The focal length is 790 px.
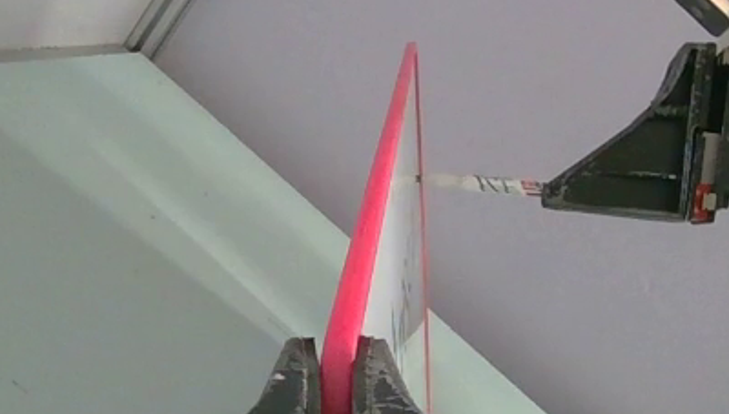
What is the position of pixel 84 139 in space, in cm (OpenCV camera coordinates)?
(-22.7, -5.4, 63.6)

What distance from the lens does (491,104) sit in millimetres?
821

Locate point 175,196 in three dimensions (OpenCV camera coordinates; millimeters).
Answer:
(-161, -9, 666)

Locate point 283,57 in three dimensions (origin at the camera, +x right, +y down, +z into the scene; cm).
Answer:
(-8.8, -16.1, 86.0)

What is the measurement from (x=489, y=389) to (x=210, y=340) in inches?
13.93

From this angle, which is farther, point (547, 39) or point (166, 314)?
point (547, 39)

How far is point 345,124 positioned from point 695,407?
48.2 centimetres

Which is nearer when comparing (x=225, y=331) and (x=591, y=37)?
(x=225, y=331)

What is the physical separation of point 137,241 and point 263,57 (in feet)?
1.151

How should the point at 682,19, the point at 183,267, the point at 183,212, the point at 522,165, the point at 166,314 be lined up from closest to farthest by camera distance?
the point at 166,314, the point at 183,267, the point at 183,212, the point at 682,19, the point at 522,165

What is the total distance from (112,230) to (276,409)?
491 mm

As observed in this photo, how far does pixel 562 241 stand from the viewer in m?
0.831

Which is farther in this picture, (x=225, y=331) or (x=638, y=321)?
(x=638, y=321)

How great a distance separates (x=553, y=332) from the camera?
0.849m

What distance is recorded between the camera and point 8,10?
650 mm

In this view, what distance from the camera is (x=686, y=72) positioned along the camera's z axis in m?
0.455

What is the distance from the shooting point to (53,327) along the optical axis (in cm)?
44.8

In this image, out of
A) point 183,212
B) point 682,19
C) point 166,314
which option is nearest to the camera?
point 166,314

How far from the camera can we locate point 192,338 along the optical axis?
0.526m

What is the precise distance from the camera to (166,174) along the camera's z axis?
68.4 cm

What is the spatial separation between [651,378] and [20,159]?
0.655 meters

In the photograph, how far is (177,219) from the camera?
633 millimetres

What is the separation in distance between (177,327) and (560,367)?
0.483 m
